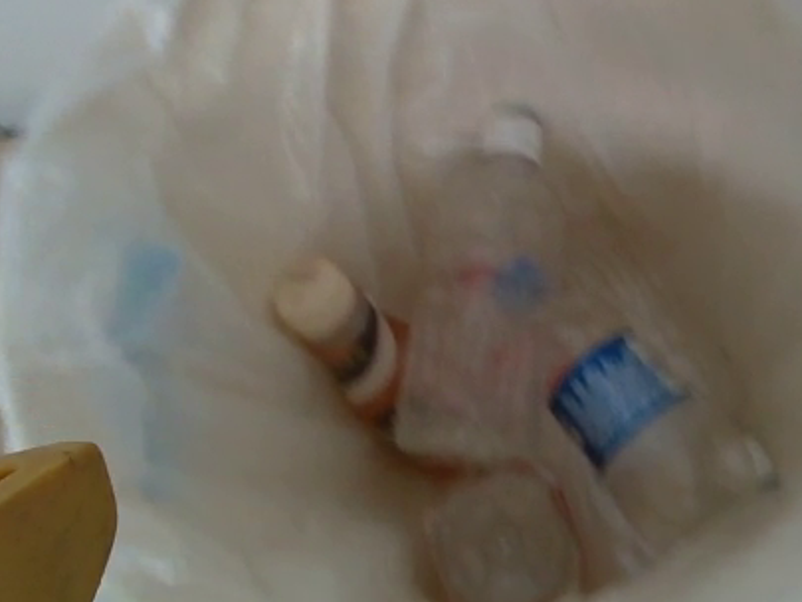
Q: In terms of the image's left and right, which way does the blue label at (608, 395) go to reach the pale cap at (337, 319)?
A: left
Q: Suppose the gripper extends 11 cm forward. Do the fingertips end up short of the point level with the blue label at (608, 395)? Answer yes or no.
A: yes
